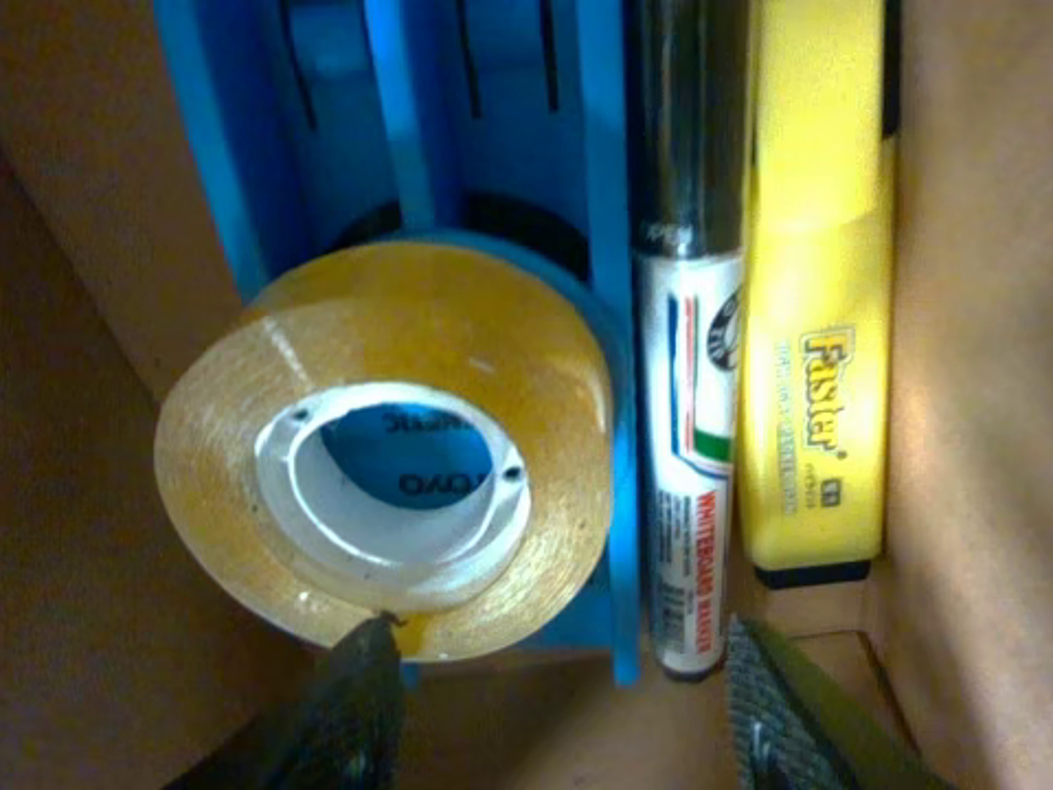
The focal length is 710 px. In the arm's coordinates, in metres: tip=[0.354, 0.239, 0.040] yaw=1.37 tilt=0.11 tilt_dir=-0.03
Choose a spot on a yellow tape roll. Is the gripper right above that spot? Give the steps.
Yellow tape roll: pixel (395, 319)
Spot straight below the gripper: (566, 623)
Offset right in the picture ≈ -0.019 m
Offset up in the picture ≈ 0.045 m
Picture right, in the arm's axes = (cos(yaw), sin(yaw)) = (cos(1.37), sin(1.37)) = (0.199, 0.980)
Picture up, in the arm's axes = (-sin(yaw), cos(yaw)) = (-0.980, 0.199)
Move = offset right × picture right + offset up × picture up = -0.019 × (0.199, 0.980) + 0.045 × (-0.980, 0.199) = (-0.048, -0.010) m
New position = tip + move = (0.354, 0.239) + (-0.048, -0.010) = (0.306, 0.229) m
Length of the move = √((-0.048)² + (-0.010)²) = 0.049 m
Lined up (within 0.02 m)? 0.049 ≥ 0.02, so no
